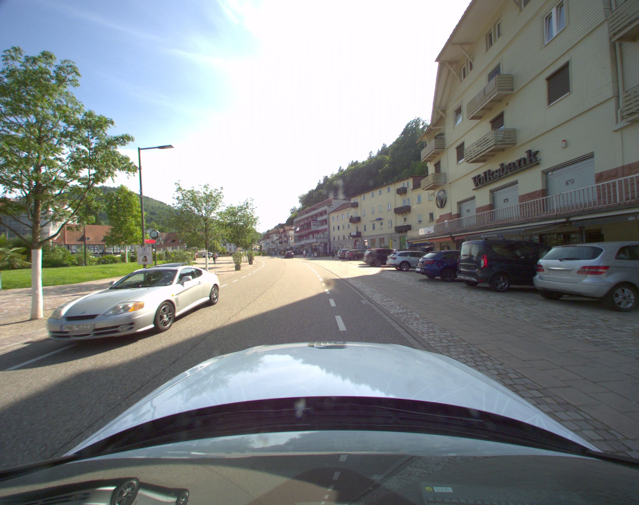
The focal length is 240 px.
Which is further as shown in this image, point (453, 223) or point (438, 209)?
point (438, 209)

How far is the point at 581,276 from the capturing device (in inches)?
221

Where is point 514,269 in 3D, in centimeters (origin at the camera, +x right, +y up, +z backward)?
(635, -59, -798)

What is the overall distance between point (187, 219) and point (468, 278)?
17908 mm

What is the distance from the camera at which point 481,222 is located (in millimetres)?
14993

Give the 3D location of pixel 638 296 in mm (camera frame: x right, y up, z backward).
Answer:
(6971, -996, -5304)

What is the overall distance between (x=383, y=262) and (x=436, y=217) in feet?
26.7

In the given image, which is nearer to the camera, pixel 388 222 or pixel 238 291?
pixel 238 291

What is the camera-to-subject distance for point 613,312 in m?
5.09

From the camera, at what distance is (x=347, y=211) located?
208 feet

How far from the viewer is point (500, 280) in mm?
7941

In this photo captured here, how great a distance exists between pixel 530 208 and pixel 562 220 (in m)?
1.64

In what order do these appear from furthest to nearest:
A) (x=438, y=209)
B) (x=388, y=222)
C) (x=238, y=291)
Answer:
(x=388, y=222), (x=438, y=209), (x=238, y=291)

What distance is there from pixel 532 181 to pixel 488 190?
3607 millimetres

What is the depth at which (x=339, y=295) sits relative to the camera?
8520 mm

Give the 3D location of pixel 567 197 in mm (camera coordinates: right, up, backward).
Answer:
(10025, 2175, -9823)

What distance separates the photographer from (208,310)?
21.7ft

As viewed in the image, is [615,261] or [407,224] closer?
[615,261]

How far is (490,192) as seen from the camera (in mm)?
17358

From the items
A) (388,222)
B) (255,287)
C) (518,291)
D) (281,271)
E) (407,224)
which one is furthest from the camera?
(388,222)

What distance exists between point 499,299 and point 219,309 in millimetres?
7943

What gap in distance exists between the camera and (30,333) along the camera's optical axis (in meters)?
5.40

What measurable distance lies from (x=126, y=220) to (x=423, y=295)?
34887 millimetres
